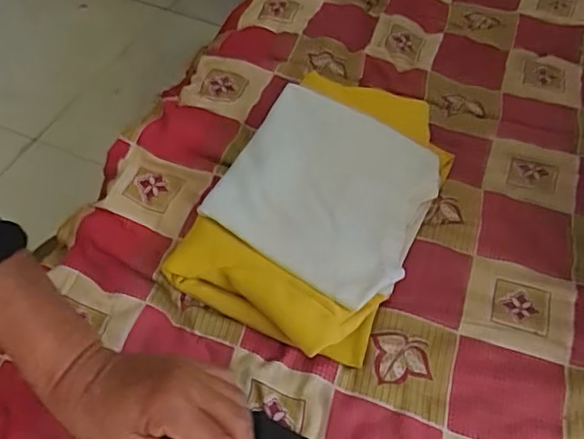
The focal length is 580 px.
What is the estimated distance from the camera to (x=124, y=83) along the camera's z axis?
158.3 cm

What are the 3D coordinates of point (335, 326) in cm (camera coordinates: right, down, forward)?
(3.9, 9.7, 52.4)

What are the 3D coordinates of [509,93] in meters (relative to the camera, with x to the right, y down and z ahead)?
(0.294, -0.170, 0.781)

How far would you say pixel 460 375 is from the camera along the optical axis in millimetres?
541

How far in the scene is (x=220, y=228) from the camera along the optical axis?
0.591 metres

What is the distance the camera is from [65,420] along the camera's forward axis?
36.7 cm

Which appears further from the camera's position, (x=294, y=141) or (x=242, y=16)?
(x=242, y=16)

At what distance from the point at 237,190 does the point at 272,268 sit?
0.100 metres

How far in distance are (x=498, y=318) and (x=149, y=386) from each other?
1.222 feet

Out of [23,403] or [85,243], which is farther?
[85,243]

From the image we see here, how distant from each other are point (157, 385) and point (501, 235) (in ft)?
1.421

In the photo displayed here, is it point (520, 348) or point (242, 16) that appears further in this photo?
point (242, 16)

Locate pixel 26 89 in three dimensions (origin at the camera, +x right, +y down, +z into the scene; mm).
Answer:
(-972, -477, 2116)

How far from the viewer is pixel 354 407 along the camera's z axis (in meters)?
0.520

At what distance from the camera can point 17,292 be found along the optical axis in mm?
366

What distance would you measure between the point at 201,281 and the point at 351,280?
146mm

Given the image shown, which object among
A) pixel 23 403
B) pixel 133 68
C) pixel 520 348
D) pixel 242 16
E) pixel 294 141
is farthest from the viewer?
pixel 133 68

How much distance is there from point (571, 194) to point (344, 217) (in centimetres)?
28.3

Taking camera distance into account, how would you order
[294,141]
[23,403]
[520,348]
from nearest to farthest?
[23,403]
[520,348]
[294,141]

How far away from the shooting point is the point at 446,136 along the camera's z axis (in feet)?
2.405

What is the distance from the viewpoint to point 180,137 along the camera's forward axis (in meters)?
0.695

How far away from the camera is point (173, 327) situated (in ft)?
1.836

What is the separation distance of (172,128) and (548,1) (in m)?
0.641
